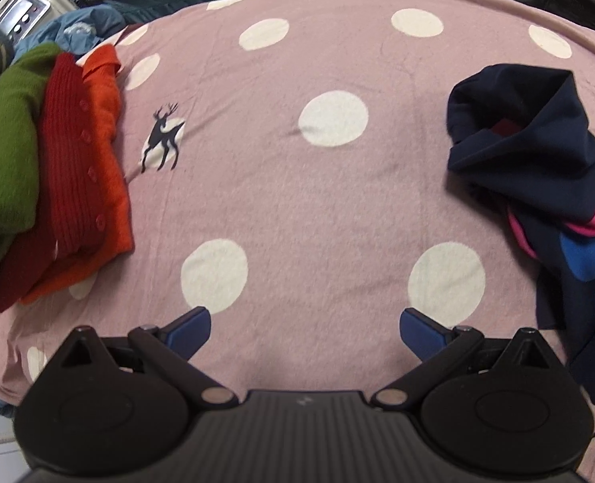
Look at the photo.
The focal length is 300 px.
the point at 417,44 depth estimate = 27cm
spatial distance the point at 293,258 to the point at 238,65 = 25cm
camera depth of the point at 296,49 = 31cm
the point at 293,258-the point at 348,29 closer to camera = the point at 293,258
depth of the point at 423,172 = 24cm
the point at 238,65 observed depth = 32cm
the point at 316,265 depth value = 25cm
